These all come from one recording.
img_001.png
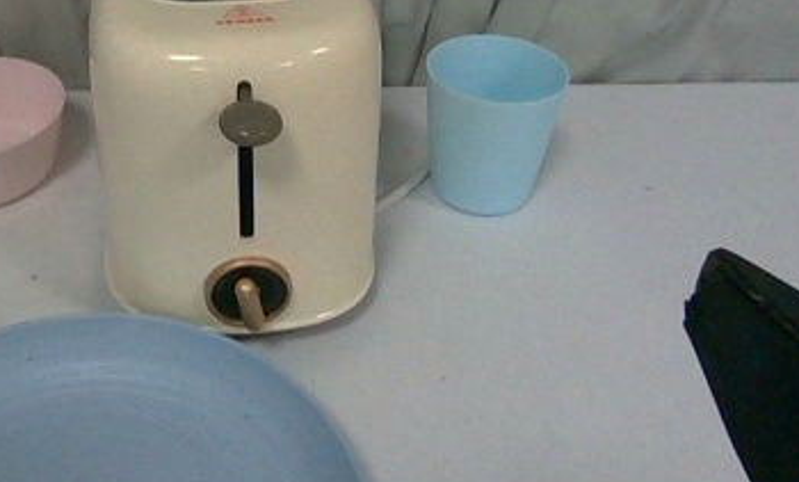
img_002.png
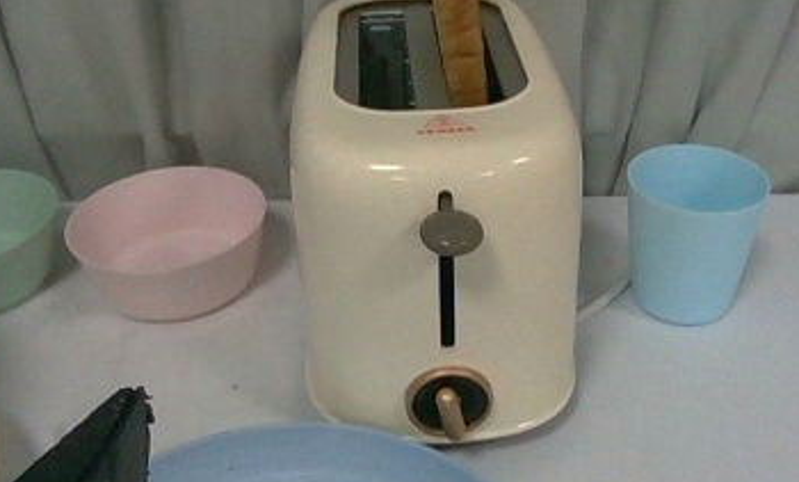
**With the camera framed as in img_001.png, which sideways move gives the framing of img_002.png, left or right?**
left

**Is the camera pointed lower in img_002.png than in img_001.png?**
no

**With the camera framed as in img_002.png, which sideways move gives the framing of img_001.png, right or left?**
right

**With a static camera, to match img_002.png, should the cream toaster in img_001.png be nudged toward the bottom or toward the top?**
toward the bottom

